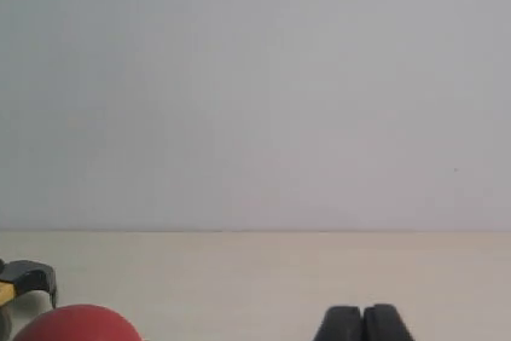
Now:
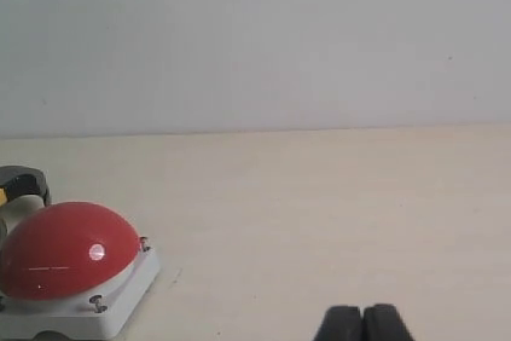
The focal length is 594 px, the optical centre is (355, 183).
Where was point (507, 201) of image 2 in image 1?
[510, 316]
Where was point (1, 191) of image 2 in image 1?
[11, 287]
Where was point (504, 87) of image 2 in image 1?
[506, 199]
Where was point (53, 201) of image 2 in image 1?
[61, 299]
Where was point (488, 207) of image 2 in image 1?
[491, 321]
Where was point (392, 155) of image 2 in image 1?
[396, 262]
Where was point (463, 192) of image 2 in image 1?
[466, 305]
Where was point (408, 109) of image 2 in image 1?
[413, 216]
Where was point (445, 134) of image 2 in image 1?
[448, 243]
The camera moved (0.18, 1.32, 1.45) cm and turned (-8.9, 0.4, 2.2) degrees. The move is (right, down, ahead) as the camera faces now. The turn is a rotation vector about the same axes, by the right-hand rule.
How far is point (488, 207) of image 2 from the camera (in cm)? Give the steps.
Same point in image 1: (491, 321)
Lens distortion: small
Without the rotation = (491, 321) rotated by (8.9, -0.4, -2.2) degrees = (487, 221)
Parallax in y = 221 - 207 = 14 px
Pixels from centre = 221 - 183 = 38 px
Depth = (focal length * move down - pixels from centre * move ahead) / parallax = (594 * 1.32 - 38 * 1.45) / 14 = (784.08 - 55.1) / 14 = 728.98 / 14 = 52.1 cm
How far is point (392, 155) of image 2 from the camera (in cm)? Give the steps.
Same point in image 1: (396, 262)
Lens distortion: small
Without the rotation = (396, 262) rotated by (8.9, -0.4, -2.2) degrees = (393, 168)
Parallax in y = 168 - 155 = 13 px
Pixels from centre = 168 - 183 = -15 px
Depth = (focal length * move down - pixels from centre * move ahead) / parallax = (594 * 1.32 - (-15) * 1.45) / 13 = (784.08 - (-21.75)) / 13 = 805.83 / 13 = 62.0 cm
